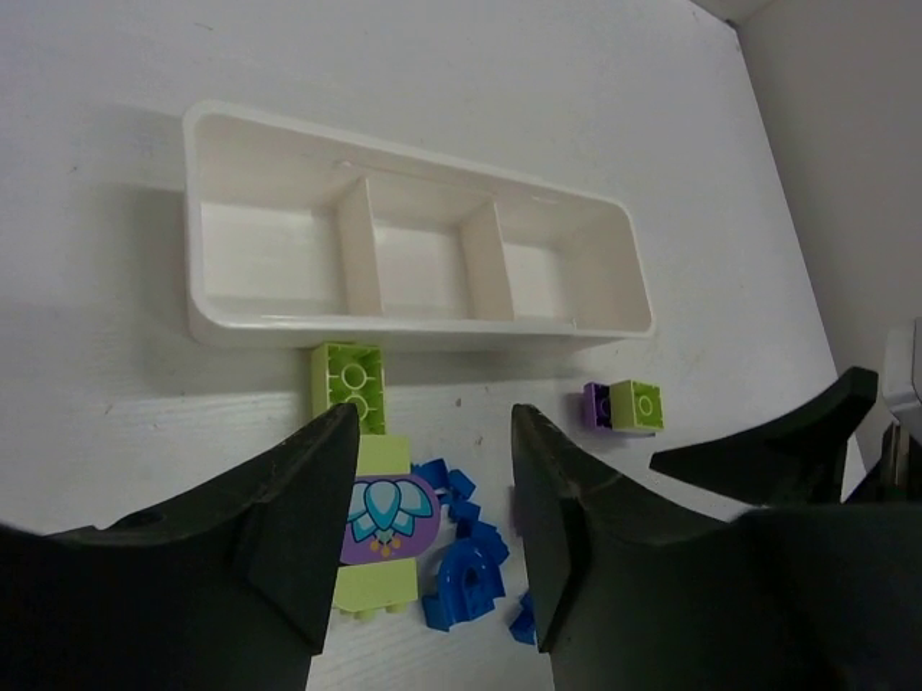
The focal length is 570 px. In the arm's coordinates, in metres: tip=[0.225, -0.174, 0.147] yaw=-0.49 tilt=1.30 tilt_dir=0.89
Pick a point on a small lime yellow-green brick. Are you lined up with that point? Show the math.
Small lime yellow-green brick: pixel (636, 399)
Going straight down, the gripper lands at: (275, 477)
Gap right in the picture ≈ 0.221 m
Gap up in the picture ≈ 0.064 m
Picture right, in the arm's axes = (cos(yaw), sin(yaw)) = (cos(-0.49), sin(-0.49)) = (0.882, -0.471)
Picture up, in the arm's axes = (-sin(yaw), cos(yaw)) = (0.471, 0.882)
Move = gap right × picture right + gap up × picture up = 0.221 × (0.882, -0.471) + 0.064 × (0.471, 0.882) = (0.225, -0.048) m
Target = tip + move = (0.225, -0.174) + (0.225, -0.048) = (0.450, -0.222) m
Distance to move = √(0.225² + (-0.048)²) = 0.230 m
Lined up (within 0.02 m)? 0.230 ≥ 0.02, so no
